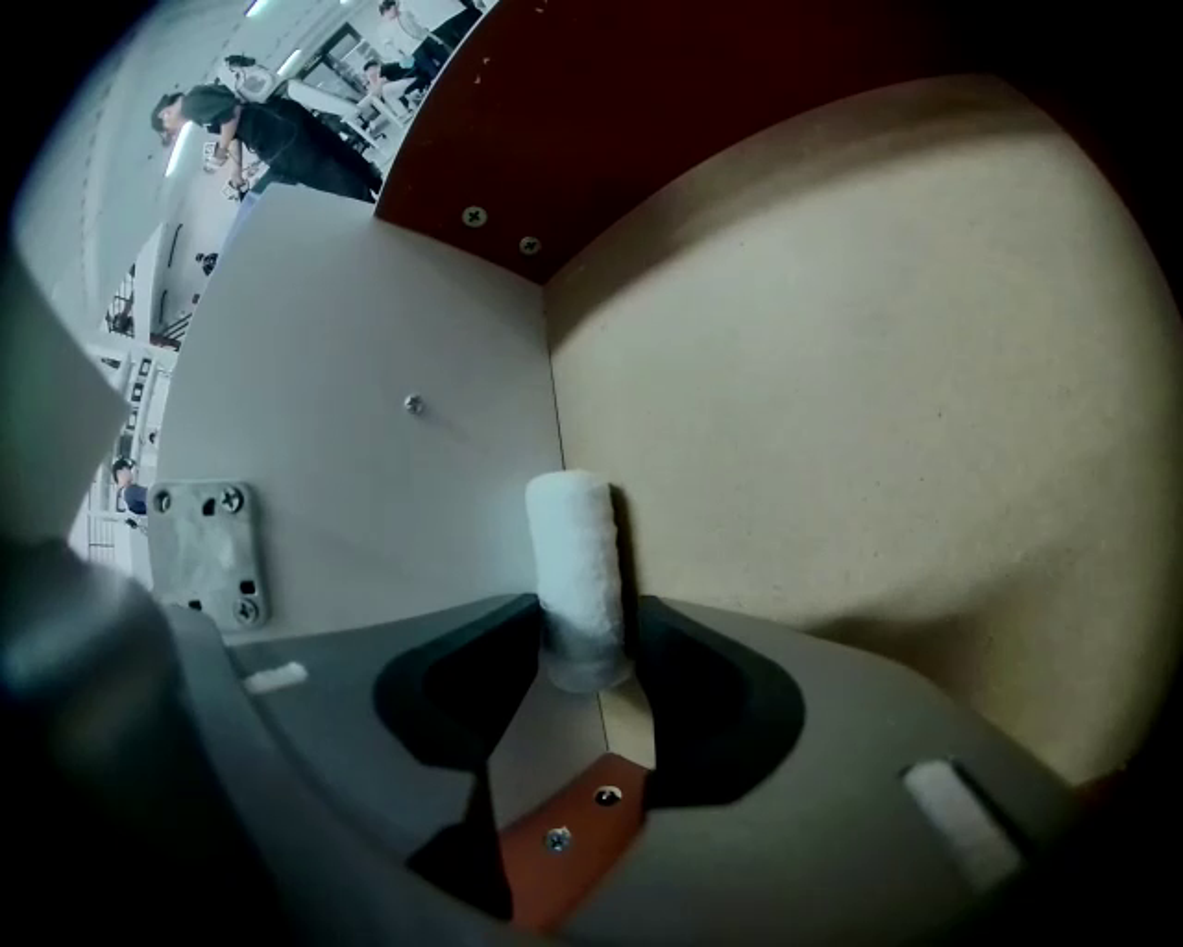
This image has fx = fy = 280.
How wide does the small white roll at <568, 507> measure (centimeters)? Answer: about 3.0 cm
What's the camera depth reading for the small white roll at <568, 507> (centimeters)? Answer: about 9.7 cm
